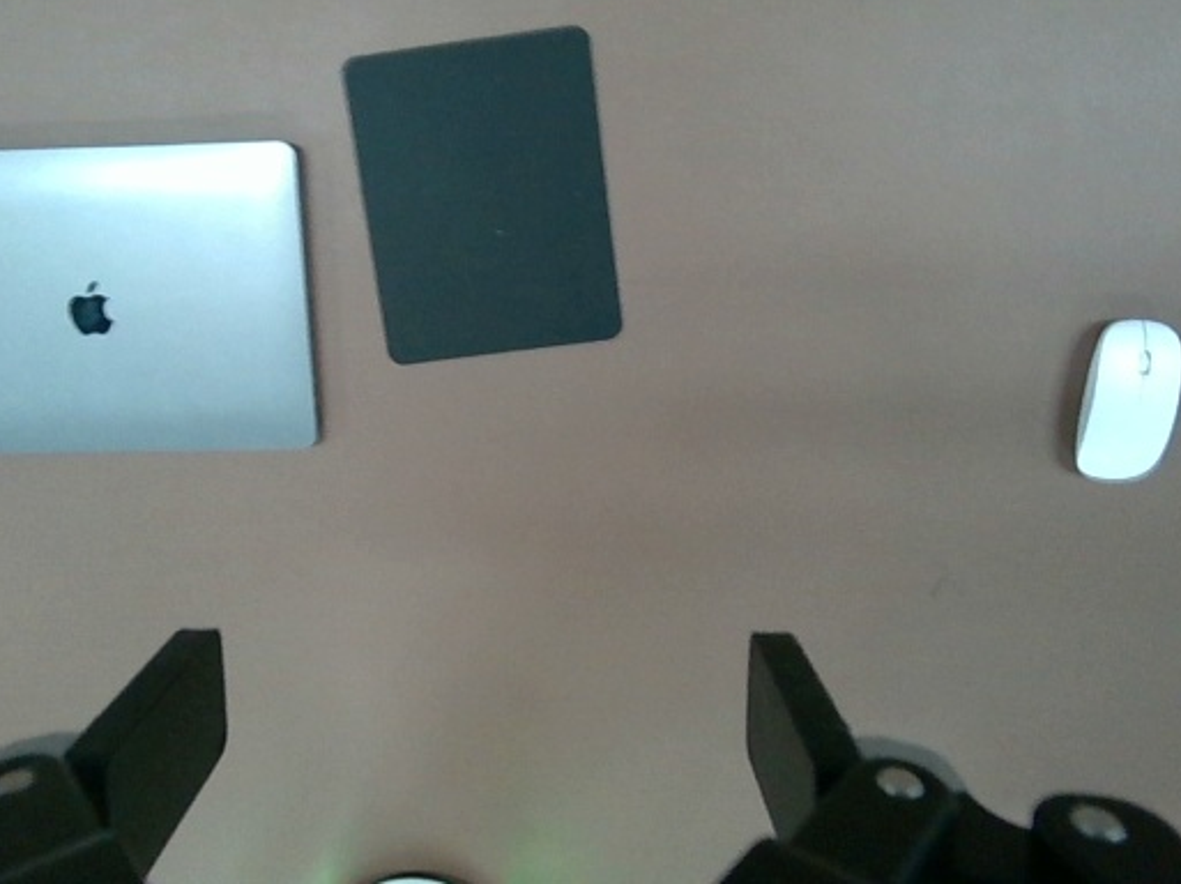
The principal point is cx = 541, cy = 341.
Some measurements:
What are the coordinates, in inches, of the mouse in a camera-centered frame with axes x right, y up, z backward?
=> (15.7, -1.0, -23.4)
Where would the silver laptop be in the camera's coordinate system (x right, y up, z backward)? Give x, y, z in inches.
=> (-12.4, 1.2, -24.0)
